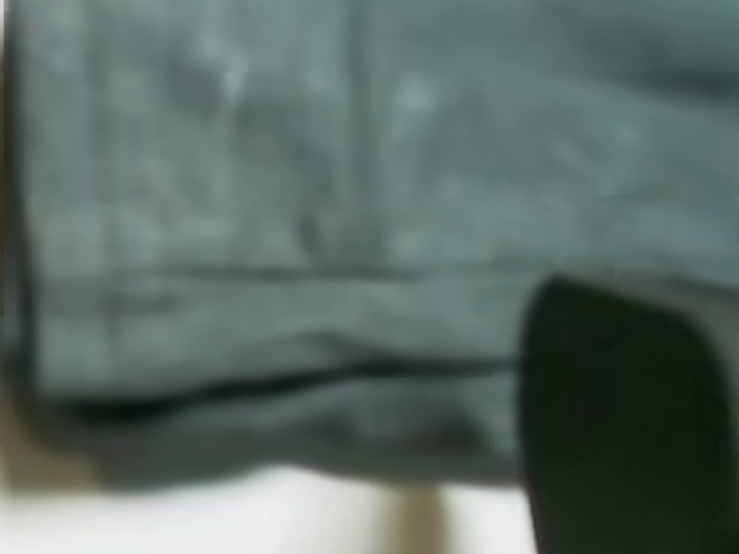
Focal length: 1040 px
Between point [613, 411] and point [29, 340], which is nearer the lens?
Point [613, 411] sits closer.
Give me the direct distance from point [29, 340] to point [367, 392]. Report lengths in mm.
They're about 42 mm apart.
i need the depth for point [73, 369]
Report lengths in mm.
Somewhere near 114 mm.
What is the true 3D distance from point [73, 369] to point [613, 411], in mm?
Around 60 mm.
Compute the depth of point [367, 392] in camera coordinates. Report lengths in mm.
That's 132 mm.
